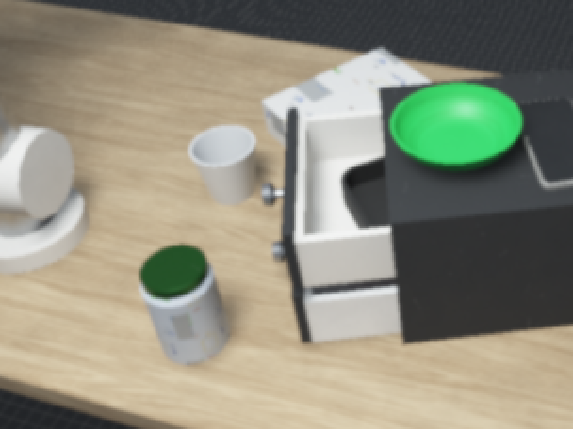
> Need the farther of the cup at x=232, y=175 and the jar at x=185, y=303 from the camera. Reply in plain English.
The more distant is the cup.
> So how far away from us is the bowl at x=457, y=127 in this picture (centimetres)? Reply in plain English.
Its depth is about 97.1 cm.
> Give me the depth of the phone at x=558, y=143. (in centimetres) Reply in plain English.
It's roughly 91.8 cm from the lens.
